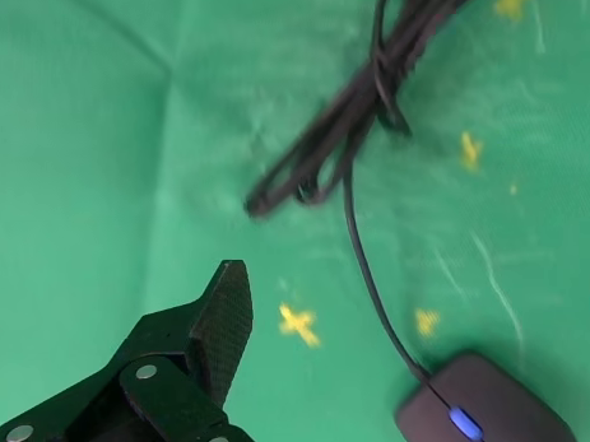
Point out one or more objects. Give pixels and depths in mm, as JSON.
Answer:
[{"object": "mouse", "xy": [489, 422], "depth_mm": 248}]

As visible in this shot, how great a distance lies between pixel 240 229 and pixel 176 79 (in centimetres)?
5.8

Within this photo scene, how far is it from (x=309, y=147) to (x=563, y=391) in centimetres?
18.6

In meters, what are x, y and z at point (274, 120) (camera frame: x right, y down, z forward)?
(-0.006, -0.036, 0.205)

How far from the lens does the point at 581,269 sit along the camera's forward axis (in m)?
0.242

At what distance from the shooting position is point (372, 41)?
196mm

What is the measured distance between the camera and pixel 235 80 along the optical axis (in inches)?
7.86

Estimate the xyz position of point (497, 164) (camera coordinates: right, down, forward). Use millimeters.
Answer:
(83, -23, 220)

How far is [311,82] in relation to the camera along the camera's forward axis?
202 millimetres

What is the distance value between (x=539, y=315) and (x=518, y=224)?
0.051 metres

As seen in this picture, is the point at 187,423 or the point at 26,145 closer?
the point at 187,423

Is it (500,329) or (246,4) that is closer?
(246,4)

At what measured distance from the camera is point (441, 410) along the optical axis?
0.823ft

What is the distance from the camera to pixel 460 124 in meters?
0.213

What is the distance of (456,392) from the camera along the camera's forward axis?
248 millimetres

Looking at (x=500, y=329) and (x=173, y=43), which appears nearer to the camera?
(x=173, y=43)

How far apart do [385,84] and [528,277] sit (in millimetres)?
113

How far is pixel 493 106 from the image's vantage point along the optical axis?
21.2 centimetres
